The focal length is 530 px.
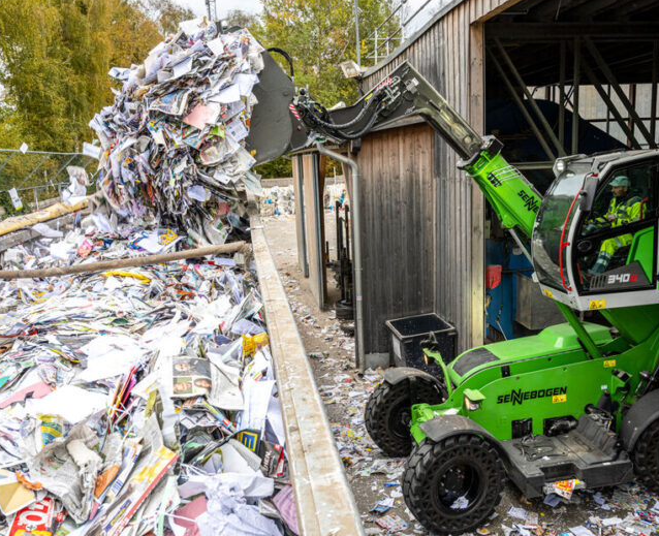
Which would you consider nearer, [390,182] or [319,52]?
[390,182]

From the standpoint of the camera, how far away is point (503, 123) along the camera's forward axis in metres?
8.36

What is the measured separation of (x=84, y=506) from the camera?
2.55 m

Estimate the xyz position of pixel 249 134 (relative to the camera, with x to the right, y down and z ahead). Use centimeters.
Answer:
(-73, -121, 479)

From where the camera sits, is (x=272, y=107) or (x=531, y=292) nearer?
(x=272, y=107)

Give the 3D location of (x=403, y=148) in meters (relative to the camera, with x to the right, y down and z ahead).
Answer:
(0.97, -1.58, 6.85)

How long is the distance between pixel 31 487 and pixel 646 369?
4158 mm

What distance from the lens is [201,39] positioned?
5838 millimetres

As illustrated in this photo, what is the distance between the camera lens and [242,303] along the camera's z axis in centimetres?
515

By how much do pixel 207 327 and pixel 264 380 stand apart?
1.14 metres

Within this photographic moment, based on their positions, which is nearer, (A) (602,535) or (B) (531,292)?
(A) (602,535)

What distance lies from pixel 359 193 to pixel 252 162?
2.12 metres

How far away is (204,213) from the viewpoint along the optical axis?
7.11 metres

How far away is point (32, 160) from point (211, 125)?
403 inches

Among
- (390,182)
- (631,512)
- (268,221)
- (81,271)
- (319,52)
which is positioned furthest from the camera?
(319,52)

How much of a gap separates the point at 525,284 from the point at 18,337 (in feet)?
18.1

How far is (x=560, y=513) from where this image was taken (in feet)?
12.6

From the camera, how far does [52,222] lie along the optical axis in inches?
422

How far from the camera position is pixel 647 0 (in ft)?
19.2

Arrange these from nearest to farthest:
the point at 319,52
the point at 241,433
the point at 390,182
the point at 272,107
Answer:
1. the point at 241,433
2. the point at 272,107
3. the point at 390,182
4. the point at 319,52

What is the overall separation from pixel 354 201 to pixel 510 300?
8.00ft

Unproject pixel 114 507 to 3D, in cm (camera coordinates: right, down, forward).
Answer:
(-102, 114, 255)

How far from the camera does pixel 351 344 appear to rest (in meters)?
7.91
